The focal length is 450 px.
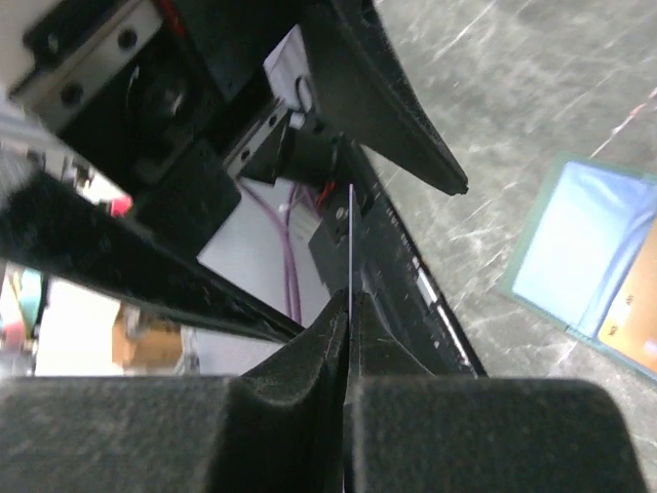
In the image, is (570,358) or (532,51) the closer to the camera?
(570,358)

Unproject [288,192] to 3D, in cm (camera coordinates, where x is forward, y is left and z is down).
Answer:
(61.1, 5.2, -7.3)

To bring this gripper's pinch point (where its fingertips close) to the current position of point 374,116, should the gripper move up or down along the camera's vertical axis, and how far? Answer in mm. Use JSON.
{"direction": "up", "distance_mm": 70}

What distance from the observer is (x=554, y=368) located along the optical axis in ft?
0.881

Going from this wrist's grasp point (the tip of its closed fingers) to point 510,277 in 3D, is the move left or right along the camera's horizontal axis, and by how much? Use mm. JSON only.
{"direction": "right", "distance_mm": 119}

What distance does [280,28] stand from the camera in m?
0.158

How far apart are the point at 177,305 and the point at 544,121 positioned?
0.280 m

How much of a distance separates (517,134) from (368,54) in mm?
212

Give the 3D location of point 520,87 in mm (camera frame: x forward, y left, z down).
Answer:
(324, -146, -120)

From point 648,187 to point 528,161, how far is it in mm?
90

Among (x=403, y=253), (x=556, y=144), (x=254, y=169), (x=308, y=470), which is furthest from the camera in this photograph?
(x=254, y=169)

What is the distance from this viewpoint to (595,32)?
0.279 m

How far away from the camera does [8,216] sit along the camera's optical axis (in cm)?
10.0

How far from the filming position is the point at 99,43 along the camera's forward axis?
0.400ft

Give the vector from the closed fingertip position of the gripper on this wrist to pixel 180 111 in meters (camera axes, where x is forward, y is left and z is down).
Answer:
(0.002, 0.057, -0.062)

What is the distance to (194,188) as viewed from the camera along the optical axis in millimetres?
167

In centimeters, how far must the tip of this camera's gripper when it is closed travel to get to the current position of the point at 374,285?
28.5

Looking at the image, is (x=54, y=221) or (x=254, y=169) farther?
(x=254, y=169)

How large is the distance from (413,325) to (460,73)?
0.734 feet

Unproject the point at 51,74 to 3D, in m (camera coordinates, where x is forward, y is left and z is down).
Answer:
(0.119, 0.070, -0.044)

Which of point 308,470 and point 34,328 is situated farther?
point 34,328

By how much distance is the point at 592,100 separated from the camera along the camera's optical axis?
274 mm

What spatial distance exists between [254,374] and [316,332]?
0.086ft

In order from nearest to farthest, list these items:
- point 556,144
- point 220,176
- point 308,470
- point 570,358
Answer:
1. point 308,470
2. point 220,176
3. point 570,358
4. point 556,144

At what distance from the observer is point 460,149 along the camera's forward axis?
36.6 cm

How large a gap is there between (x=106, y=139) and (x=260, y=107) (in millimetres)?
71

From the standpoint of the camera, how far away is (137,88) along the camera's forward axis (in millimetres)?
136
